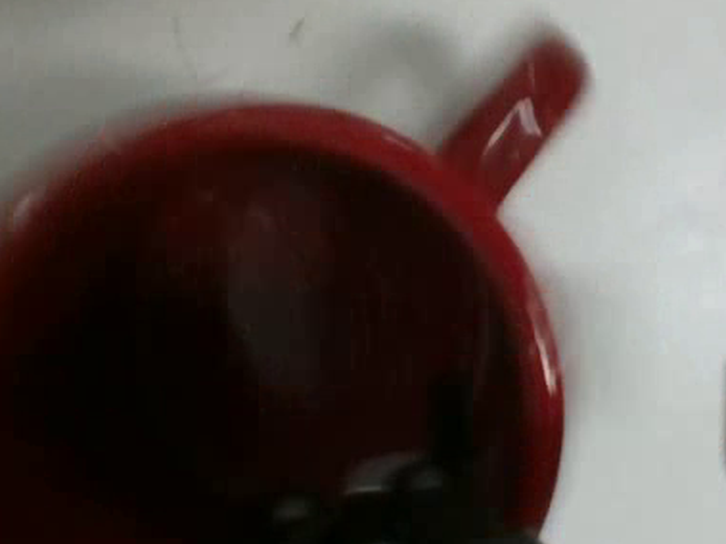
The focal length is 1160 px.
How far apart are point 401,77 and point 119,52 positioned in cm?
6.4

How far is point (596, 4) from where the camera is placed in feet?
0.87

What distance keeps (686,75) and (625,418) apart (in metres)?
0.08

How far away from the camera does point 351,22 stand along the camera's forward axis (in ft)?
0.87

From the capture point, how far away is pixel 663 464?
0.28 metres

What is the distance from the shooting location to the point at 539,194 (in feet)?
0.89

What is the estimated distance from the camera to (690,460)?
27.8 cm

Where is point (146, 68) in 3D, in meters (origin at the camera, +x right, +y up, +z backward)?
(-0.049, 0.046, -0.267)

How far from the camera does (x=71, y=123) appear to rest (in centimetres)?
26.9

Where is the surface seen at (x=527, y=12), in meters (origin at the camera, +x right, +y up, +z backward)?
(0.038, 0.059, -0.265)

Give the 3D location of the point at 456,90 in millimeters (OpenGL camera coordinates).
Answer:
(22, 42, -267)

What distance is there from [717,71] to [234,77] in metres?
0.11

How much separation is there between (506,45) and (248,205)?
7.1cm

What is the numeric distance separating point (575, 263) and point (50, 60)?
12.9 centimetres

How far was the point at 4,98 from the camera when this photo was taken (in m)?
0.27

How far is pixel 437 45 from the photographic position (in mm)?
266

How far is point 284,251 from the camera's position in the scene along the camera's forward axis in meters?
0.25

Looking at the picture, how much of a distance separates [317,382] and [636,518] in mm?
88

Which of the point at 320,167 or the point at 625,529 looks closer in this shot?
the point at 320,167
